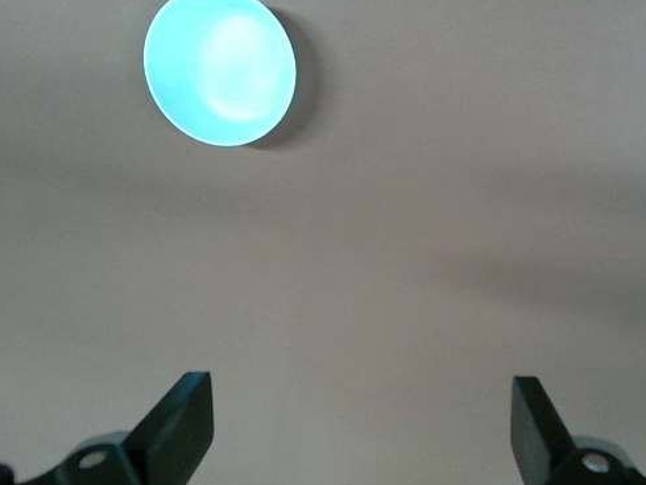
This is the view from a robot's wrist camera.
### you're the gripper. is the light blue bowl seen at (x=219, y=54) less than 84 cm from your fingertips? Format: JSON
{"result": true}

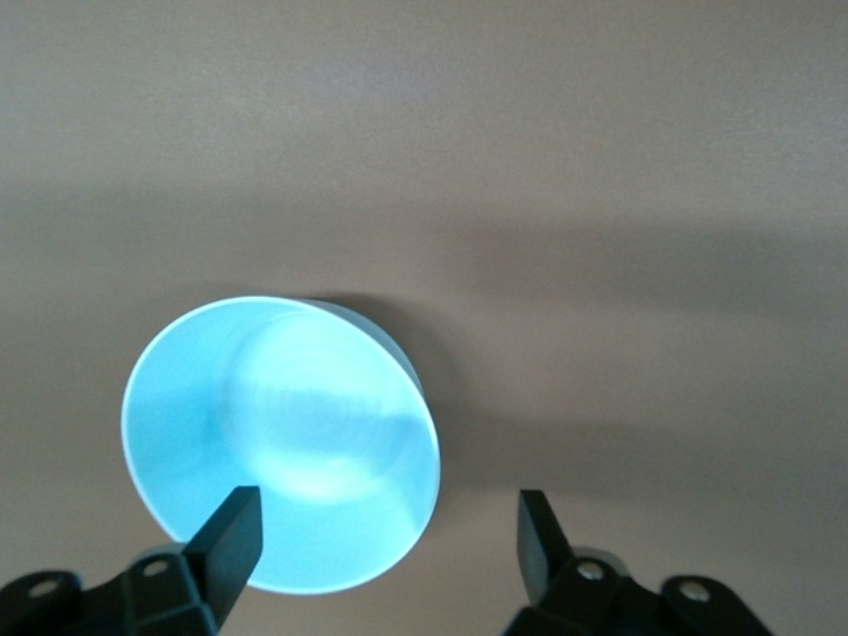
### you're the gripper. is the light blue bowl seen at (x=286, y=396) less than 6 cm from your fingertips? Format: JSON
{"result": false}

